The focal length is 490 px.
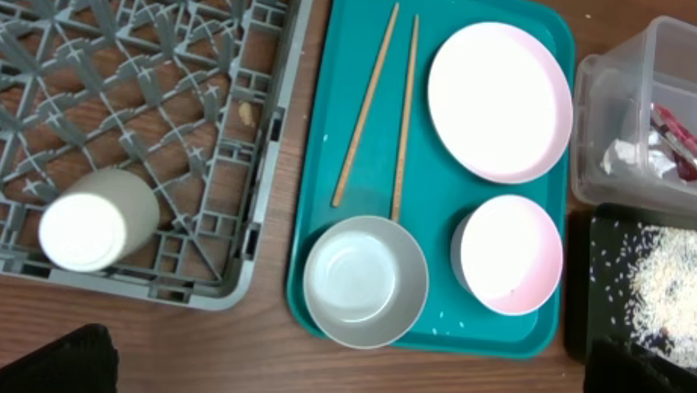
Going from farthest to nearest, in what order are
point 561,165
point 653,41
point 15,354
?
point 561,165 → point 653,41 → point 15,354

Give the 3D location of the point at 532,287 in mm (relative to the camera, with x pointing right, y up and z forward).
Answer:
(199, -98, 531)

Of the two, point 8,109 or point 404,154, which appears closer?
point 8,109

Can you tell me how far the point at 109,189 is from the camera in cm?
36.1

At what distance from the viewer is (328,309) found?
1.585 feet

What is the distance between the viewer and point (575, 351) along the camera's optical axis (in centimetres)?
54.8

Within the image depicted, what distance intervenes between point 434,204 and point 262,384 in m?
0.250

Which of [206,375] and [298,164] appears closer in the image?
[206,375]

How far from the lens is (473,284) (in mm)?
512

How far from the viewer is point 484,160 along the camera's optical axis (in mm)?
547

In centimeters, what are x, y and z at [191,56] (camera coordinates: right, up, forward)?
(-14.9, 13.3, 46.2)

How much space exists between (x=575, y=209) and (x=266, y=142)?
0.389m

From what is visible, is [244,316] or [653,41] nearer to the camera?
[244,316]

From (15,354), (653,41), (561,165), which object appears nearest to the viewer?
(15,354)

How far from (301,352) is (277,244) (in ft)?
0.353

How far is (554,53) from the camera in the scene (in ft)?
1.974

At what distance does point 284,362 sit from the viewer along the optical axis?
0.476m

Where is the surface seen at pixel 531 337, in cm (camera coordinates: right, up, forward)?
(20.1, -15.5, 54.3)

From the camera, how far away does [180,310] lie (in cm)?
45.5

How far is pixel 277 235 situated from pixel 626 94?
0.407 meters

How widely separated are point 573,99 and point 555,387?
1.117ft

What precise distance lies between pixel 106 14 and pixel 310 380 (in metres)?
0.385

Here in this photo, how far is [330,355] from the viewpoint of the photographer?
488mm
